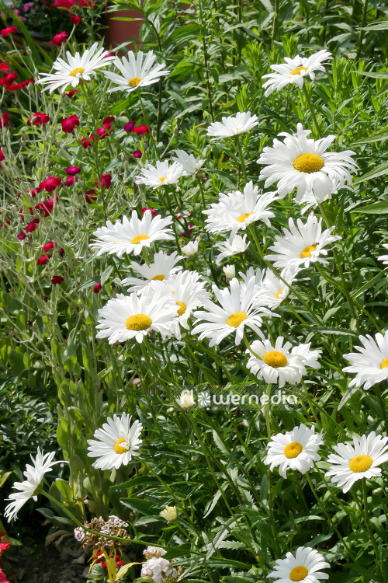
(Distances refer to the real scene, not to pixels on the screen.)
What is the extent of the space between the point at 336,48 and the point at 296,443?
258cm

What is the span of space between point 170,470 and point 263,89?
5.44 ft

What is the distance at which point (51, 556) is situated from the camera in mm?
2881

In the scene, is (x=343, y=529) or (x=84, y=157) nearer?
(x=343, y=529)

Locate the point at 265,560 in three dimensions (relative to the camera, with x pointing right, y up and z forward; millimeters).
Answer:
(202, -766, 1797)

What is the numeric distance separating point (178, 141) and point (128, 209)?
689 mm

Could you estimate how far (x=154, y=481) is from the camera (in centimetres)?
224

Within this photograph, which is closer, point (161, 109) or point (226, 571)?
point (226, 571)

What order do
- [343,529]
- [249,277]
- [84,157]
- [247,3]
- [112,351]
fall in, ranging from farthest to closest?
[247,3]
[84,157]
[112,351]
[343,529]
[249,277]

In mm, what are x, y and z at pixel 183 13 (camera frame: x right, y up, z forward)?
(-71, 1883, 4281)

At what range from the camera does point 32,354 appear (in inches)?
134

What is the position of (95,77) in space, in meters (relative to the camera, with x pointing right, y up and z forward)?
(-0.46, 1.01, 2.98)

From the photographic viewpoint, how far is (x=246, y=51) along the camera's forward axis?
114 inches

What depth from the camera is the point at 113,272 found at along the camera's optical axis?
2.94 meters

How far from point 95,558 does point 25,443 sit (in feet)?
2.29

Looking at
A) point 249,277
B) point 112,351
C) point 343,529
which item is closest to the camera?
point 249,277

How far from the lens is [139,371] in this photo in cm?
240

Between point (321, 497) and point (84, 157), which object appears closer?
point (321, 497)

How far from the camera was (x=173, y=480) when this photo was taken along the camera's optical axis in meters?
2.32

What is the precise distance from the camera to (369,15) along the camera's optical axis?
3.67 metres

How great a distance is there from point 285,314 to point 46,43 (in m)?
6.36

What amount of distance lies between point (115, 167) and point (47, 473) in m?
1.58

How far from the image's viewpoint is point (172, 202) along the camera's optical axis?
9.86 feet
